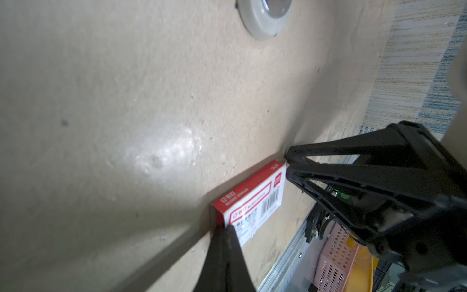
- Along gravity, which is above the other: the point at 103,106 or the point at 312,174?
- the point at 312,174
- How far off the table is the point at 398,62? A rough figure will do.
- approx. 3cm
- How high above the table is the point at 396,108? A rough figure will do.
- approx. 6cm
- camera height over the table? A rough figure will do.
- approx. 6cm
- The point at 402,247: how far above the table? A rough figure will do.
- approx. 9cm
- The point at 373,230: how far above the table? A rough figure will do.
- approx. 7cm
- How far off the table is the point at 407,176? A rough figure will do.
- approx. 7cm
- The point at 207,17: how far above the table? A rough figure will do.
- approx. 0cm
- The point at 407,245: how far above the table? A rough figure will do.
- approx. 9cm
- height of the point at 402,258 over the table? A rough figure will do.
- approx. 9cm
